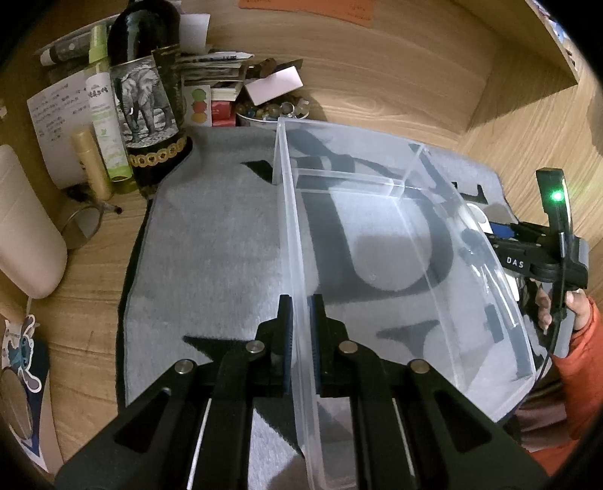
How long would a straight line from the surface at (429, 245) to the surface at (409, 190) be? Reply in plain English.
distance from the surface at (429, 245) to the surface at (409, 190) is roughly 2.9in
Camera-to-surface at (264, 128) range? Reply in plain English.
From the viewpoint of this photo, the surface at (264, 128) is 10.7in away.
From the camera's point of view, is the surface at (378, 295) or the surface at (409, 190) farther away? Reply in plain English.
Depth comparison of the surface at (409, 190) and the surface at (378, 295): the farther is the surface at (409, 190).
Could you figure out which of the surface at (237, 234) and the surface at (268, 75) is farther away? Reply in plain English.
Of the surface at (237, 234) and the surface at (268, 75), the one with the larger depth is the surface at (268, 75).
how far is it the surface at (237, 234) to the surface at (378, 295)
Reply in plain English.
The distance of the surface at (237, 234) from the surface at (378, 295) is about 5.2in.
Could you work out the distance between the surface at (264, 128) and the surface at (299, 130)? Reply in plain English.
The Euclidean distance from the surface at (264, 128) to the surface at (299, 130) measures 4.0in.
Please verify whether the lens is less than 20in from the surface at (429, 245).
Yes.
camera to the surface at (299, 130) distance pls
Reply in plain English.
The distance between the lens and the surface at (299, 130) is 7.7in.
